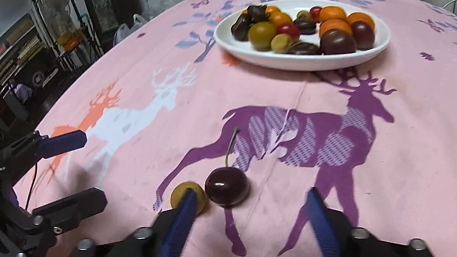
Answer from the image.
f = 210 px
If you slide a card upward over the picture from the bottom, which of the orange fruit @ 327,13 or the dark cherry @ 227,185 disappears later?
the orange fruit
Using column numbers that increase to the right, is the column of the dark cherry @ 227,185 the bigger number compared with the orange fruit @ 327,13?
no
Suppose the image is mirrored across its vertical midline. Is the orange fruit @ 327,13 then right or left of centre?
left
